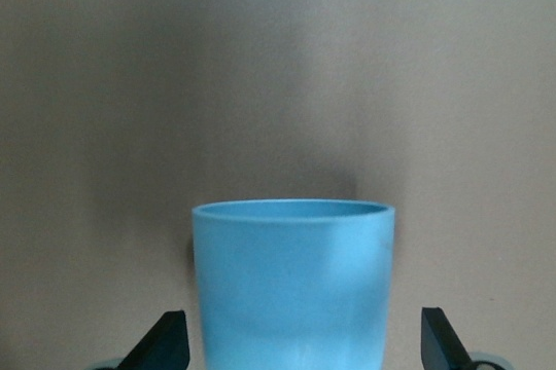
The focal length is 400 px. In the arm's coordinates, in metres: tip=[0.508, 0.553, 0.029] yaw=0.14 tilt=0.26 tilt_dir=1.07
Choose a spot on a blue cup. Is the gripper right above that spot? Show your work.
Blue cup: at (293, 271)
Where the gripper would land: (305, 333)
Gap right in the image ≈ -0.006 m
Gap up in the image ≈ 0.027 m
Image right, in the arm's axes = (cos(yaw), sin(yaw)) = (cos(0.14), sin(0.14)) = (0.990, 0.140)
Image up, in the arm's axes = (-sin(yaw), cos(yaw)) = (-0.140, 0.990)
Move = gap right × image right + gap up × image up = -0.006 × (0.990, 0.140) + 0.027 × (-0.140, 0.990) = (-0.010, 0.026) m
New position = tip + move = (0.508, 0.553) + (-0.010, 0.026) = (0.498, 0.579) m
Distance to move = √((-0.010)² + 0.026²) = 0.028 m
Lined up (within 0.02 m)? 0.028 ≥ 0.02, so no
